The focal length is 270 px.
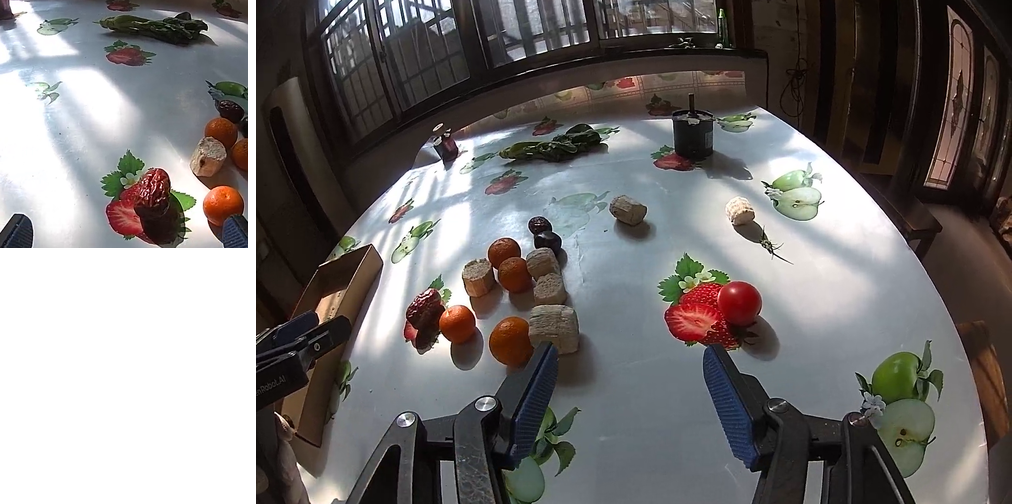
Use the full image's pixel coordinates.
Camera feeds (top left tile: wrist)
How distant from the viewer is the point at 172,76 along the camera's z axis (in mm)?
354

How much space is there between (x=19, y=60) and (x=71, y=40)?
0.100 metres

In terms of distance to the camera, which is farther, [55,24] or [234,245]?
[55,24]

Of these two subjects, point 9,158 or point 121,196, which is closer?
point 121,196

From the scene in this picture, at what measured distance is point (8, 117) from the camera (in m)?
0.288

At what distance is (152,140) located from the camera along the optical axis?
264mm

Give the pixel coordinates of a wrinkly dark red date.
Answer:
[152,193]

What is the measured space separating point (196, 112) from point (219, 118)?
47mm

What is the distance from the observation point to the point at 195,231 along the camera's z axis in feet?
0.631

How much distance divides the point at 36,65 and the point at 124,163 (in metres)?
0.225

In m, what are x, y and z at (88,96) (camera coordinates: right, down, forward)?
(-0.042, -0.033, 0.317)

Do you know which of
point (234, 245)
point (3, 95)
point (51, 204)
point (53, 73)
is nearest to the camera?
point (234, 245)

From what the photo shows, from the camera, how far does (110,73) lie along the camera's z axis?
0.357 metres

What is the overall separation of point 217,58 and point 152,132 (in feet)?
0.709

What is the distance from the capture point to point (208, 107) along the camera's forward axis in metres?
0.308

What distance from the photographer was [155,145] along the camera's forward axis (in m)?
0.260

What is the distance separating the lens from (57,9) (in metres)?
0.575

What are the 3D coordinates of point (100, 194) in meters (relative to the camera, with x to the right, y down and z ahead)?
(-0.020, 0.059, 0.218)
